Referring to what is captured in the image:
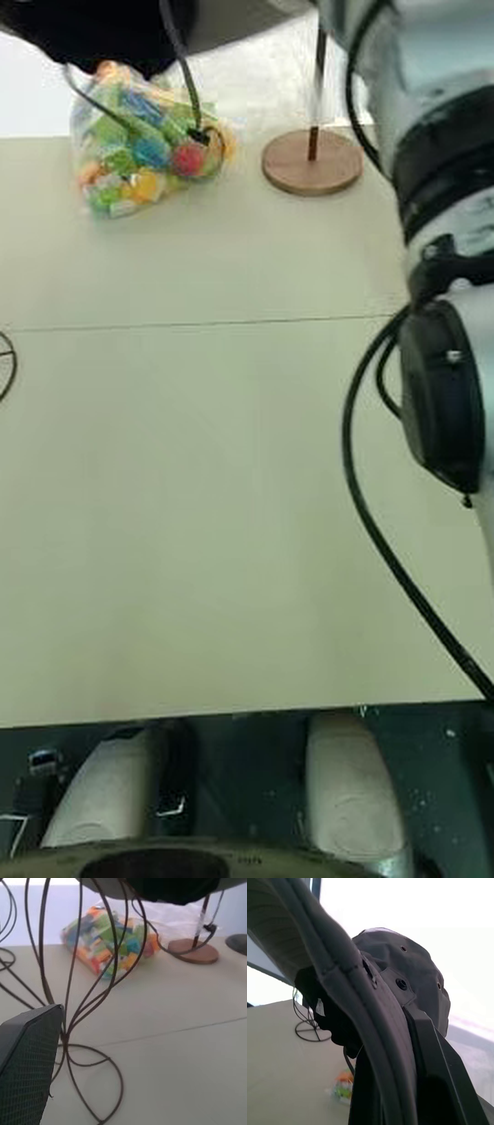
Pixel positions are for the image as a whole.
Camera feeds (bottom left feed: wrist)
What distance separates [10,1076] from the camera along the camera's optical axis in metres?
0.067

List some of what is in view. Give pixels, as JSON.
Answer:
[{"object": "hat stand", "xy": [60, 960]}]

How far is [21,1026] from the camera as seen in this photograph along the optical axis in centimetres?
7.7

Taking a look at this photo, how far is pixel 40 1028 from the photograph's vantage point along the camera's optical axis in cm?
8.5

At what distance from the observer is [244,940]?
2.700 ft

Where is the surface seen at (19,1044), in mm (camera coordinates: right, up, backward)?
(-24, -10, -72)

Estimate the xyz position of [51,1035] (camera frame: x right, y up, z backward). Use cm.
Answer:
(-2.2, -1.0, -9.4)

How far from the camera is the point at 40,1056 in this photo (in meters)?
0.083

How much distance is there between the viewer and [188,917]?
2.282ft

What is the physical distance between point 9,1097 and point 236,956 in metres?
0.783

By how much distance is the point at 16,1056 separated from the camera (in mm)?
69

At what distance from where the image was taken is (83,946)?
632 mm
